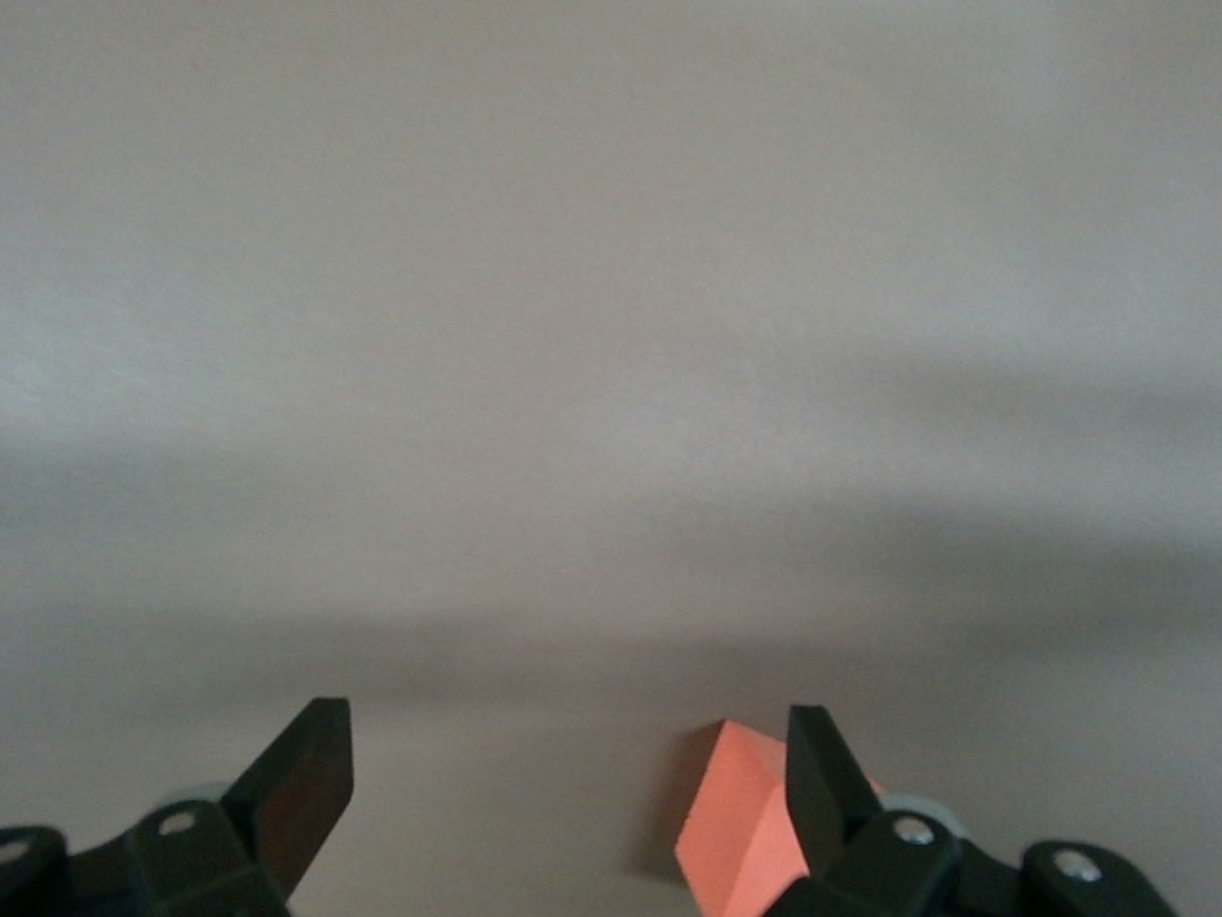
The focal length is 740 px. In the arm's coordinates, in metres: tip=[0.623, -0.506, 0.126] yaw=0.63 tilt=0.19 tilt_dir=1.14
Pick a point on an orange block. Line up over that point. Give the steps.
Orange block: at (739, 858)
Spot straight below the gripper: (536, 628)
Offset right in the image ≈ 0.064 m
Offset up in the image ≈ -0.073 m
Image right, in the arm's axes = (cos(yaw), sin(yaw)) = (cos(0.63), sin(0.63)) = (0.808, 0.589)
Image up, in the arm's axes = (-sin(yaw), cos(yaw)) = (-0.589, 0.808)
Move = offset right · image right + offset up · image up = 0.064 · (0.808, 0.589) + (-0.073) · (-0.589, 0.808) = (0.095, -0.021) m
Goal = tip + move = (0.623, -0.506) + (0.095, -0.021) = (0.718, -0.527) m
Length of the move = √(0.095² + (-0.021)²) = 0.097 m
Already lined up (within 0.02 m)? 0.097 ≥ 0.02, so no
